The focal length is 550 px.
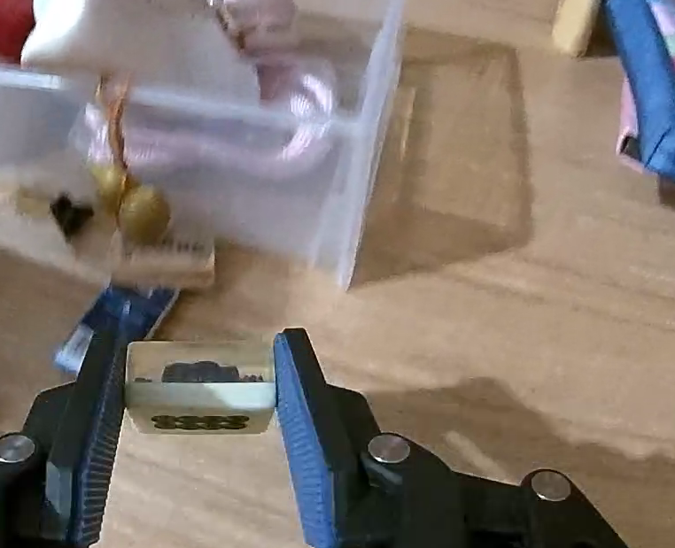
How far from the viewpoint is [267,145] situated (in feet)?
0.545

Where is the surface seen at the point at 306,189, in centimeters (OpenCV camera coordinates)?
(-1.0, -2.8, 17.8)

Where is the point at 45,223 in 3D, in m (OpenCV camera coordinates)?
(-0.129, -0.021, 0.219)

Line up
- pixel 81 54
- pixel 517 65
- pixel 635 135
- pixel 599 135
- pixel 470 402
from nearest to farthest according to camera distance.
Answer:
pixel 81 54, pixel 470 402, pixel 635 135, pixel 599 135, pixel 517 65

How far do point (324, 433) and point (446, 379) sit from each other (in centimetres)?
11.4

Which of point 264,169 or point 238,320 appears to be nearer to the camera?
point 264,169

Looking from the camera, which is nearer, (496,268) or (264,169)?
(264,169)

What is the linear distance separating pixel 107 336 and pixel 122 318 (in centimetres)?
8.4

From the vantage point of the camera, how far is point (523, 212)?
246 millimetres

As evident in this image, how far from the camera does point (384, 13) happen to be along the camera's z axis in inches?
10.94

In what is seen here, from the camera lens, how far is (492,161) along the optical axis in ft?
0.867

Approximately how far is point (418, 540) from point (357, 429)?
3.0 centimetres

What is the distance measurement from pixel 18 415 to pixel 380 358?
0.429 ft

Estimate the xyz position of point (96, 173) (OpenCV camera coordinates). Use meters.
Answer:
(-0.092, -0.039, 0.194)

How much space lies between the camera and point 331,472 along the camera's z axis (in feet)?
0.257

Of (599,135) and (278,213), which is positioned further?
(599,135)

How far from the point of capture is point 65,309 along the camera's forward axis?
0.638 feet

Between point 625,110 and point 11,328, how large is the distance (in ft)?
1.097

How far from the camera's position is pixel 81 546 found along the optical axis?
0.063 m

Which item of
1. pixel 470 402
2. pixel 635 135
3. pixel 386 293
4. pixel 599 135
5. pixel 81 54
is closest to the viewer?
pixel 81 54

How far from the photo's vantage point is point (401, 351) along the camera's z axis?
199 millimetres

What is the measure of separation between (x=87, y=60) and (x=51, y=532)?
14.6cm

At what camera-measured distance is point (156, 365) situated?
0.370ft
